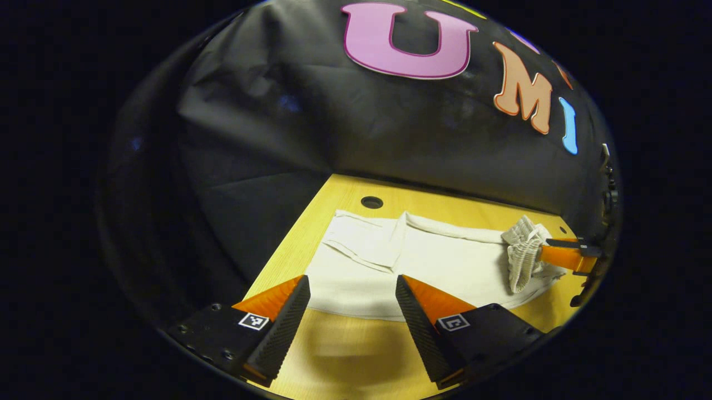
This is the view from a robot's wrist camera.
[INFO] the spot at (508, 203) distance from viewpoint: 46 cm
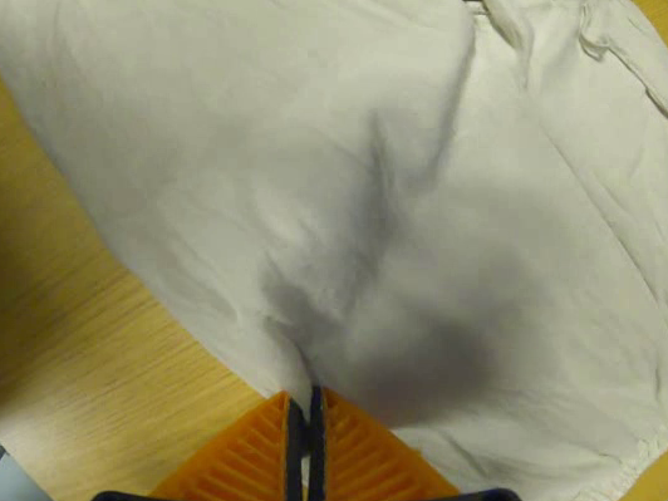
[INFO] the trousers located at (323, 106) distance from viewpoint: 16 cm
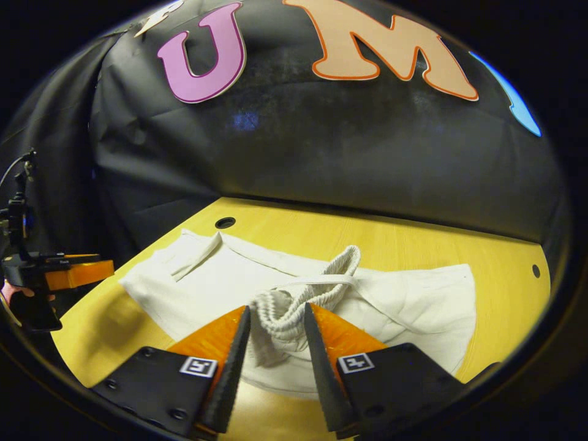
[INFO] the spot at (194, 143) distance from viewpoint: 45 cm
